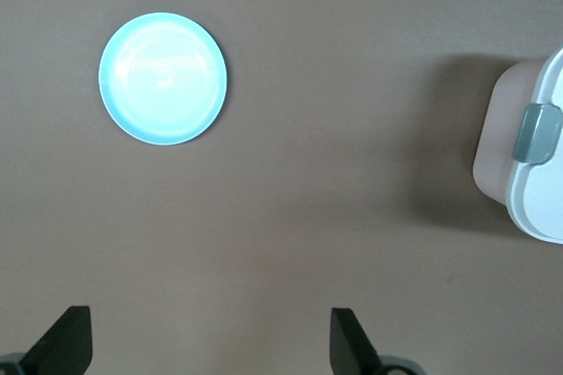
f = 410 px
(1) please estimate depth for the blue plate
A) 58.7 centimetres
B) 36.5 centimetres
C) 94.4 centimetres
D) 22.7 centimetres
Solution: A
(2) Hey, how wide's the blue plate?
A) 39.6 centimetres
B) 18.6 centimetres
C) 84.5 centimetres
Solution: B
